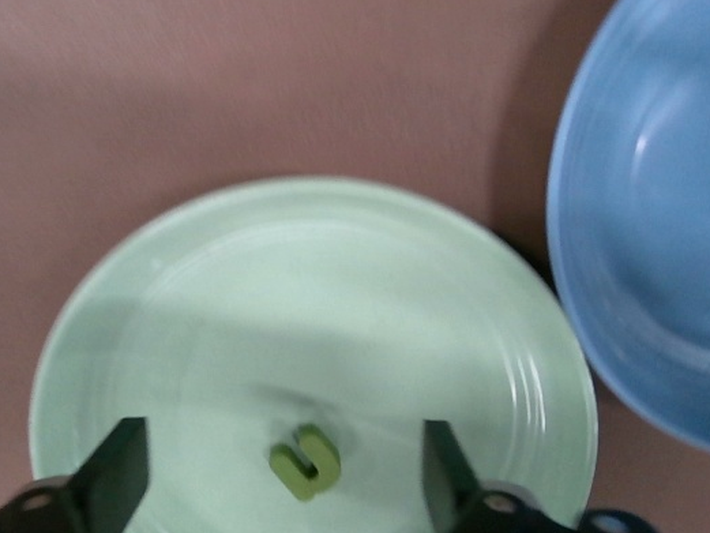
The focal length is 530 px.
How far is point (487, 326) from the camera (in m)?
0.193
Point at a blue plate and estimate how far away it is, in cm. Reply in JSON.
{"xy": [647, 198], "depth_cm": 18.5}
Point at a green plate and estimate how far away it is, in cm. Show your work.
Location: (345, 307)
Opposite edges: (37, 377), (589, 377)
Span in the image = 589 − 37 = 552 px
Actual span ≈ 18.4 cm
Depth = focal length × actual span / span in the image = 530 × 18.4 / 552 = 17.7 cm
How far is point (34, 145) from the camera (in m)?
0.187
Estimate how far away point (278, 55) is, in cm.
17.9
